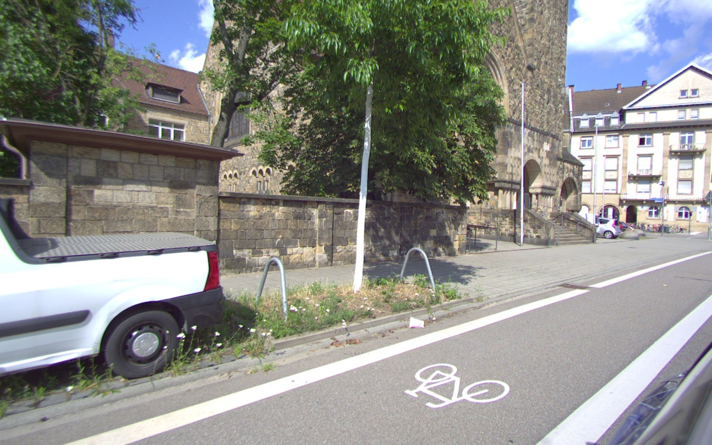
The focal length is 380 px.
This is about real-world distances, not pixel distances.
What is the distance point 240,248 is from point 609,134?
69257 millimetres

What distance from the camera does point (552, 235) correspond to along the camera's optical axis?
1956 cm

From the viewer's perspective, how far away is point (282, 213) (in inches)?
350

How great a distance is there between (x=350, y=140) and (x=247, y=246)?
456cm

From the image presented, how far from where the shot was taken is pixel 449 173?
13147mm

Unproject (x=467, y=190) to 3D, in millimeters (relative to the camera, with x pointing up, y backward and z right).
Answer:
(1110, -13703, 4034)

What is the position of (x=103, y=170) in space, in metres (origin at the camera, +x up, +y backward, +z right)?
(0.88, -6.49, -4.43)

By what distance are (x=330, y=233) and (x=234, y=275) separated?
272 cm

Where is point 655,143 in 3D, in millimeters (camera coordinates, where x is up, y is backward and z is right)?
(11563, -58086, 45679)

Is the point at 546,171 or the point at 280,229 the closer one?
the point at 280,229

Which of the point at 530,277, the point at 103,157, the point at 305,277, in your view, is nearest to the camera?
the point at 103,157

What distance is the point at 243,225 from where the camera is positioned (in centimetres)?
825

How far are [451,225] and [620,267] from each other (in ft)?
17.2

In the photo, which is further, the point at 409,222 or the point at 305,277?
the point at 409,222

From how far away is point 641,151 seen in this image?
5876cm

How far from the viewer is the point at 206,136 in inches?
1294

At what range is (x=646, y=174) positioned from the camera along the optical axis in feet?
190

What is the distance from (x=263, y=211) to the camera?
8557 mm

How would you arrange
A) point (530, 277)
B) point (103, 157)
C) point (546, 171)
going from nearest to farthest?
point (103, 157), point (530, 277), point (546, 171)

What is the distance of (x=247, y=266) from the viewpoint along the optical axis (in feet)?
27.2

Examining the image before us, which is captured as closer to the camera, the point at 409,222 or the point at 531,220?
the point at 409,222

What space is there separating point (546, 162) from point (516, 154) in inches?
158

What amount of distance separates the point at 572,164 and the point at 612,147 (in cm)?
3135
